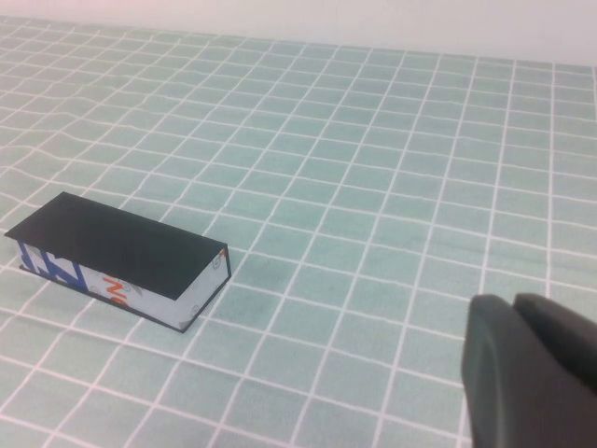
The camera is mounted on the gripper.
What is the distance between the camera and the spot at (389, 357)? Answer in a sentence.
The camera sees the spot at (389, 357) at a depth of 0.402 metres.
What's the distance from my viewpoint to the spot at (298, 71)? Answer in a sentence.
In camera coordinates, the spot at (298, 71) has a depth of 0.780 metres.
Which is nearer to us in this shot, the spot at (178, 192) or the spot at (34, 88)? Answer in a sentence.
Between the spot at (178, 192) and the spot at (34, 88), the lens is nearest to the spot at (178, 192).
